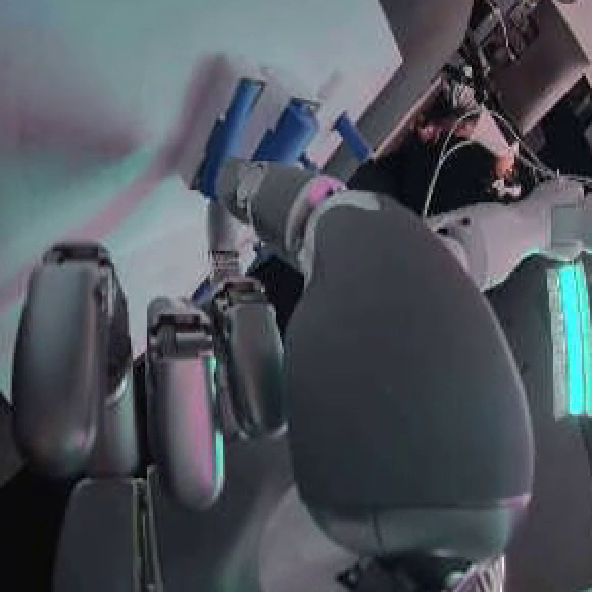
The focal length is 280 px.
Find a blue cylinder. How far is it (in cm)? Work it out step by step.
Pixel: (294, 127)
Opposite edges: (276, 126), (305, 148)
Span in the image = sqrt((305 - 276)^2 + (148 - 126)^2) = 36 px
Actual span: about 1.9 cm
Depth = focal length * actual span / span in the image = 280 * 1.9 / 36 = 14.8 cm
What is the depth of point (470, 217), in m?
0.360
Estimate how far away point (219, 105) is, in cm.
11.1
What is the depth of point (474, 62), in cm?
62.1
